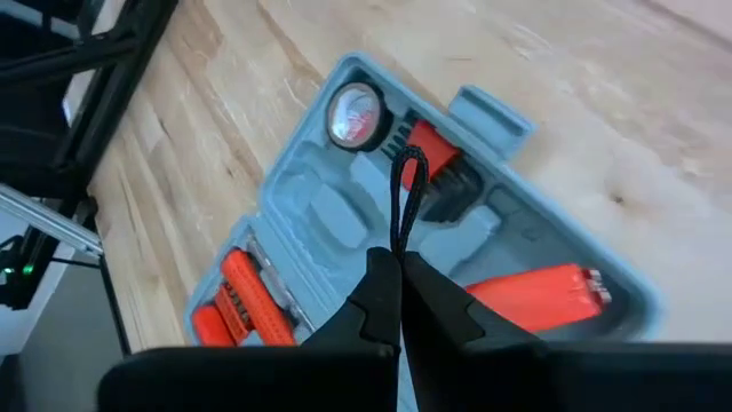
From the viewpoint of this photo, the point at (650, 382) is 3.6 centimeters away.
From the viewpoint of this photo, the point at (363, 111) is 21.9 centimeters away.
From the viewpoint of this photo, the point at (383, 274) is 8.7 centimeters away.
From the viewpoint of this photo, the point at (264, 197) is 25.6 centimeters away.
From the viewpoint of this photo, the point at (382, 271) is 8.9 centimeters away.
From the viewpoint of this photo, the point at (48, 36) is 201.3 centimeters away.
